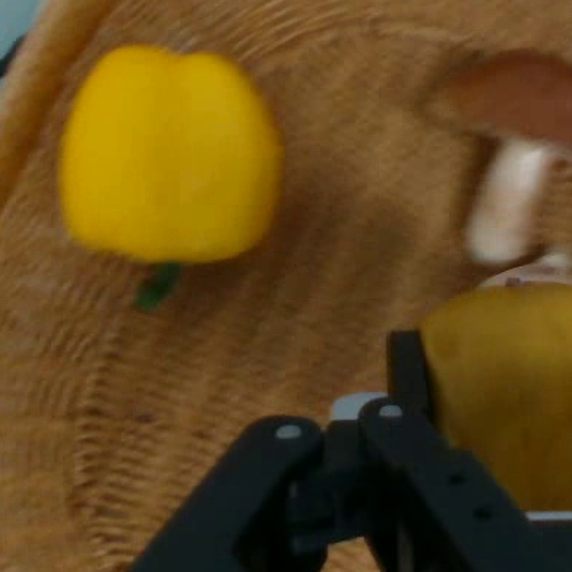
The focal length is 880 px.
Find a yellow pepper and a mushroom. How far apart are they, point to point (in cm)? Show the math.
Yellow pepper: at (171, 142), depth: about 31.0 cm
Mushroom: at (549, 113), depth: about 30.7 cm
Offset in the image plane: about 13.2 cm
Depth offset = 31.0 - 30.7 = 0.3 cm
Straight-line distance = sqrt(offset in the image plane^2 + depth offset^2) = sqrt(13.2^2 + 0.3^2) = 13.2 cm
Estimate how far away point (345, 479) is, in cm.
13.8
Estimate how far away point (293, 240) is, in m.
0.373
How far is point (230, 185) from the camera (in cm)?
32.0
